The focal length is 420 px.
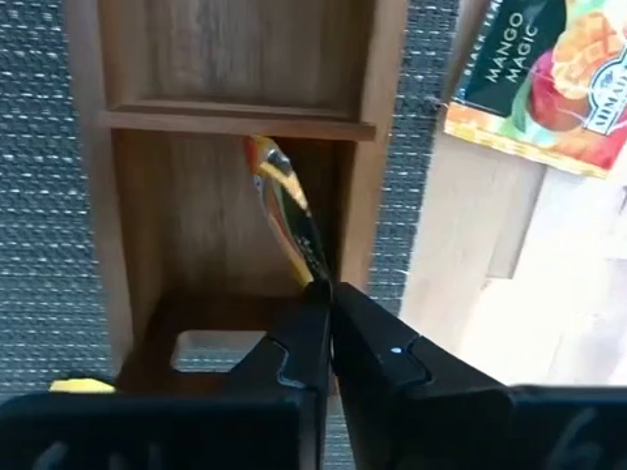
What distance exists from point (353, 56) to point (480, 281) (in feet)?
0.369

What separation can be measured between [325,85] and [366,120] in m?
0.045

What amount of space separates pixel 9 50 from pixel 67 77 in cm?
1.9

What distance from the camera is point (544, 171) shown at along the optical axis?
176 mm

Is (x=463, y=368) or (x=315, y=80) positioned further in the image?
(x=315, y=80)

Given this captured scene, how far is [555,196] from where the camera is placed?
181mm

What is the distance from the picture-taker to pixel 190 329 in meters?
0.148

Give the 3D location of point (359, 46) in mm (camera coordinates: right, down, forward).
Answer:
(16, -64, 145)

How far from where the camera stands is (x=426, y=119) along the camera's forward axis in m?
0.161

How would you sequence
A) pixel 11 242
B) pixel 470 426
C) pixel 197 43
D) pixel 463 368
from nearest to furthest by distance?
pixel 470 426, pixel 463 368, pixel 197 43, pixel 11 242

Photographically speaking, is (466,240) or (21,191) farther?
(466,240)

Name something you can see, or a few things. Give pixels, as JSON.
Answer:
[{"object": "yellow sachet", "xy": [285, 208]}]

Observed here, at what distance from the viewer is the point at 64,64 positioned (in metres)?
0.140

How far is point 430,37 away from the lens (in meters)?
0.150

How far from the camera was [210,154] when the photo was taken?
0.493 feet

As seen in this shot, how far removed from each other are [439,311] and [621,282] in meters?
0.086

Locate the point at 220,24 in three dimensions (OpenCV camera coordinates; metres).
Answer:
(-0.031, -0.070, 0.139)

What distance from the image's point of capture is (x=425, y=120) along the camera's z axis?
0.529 feet
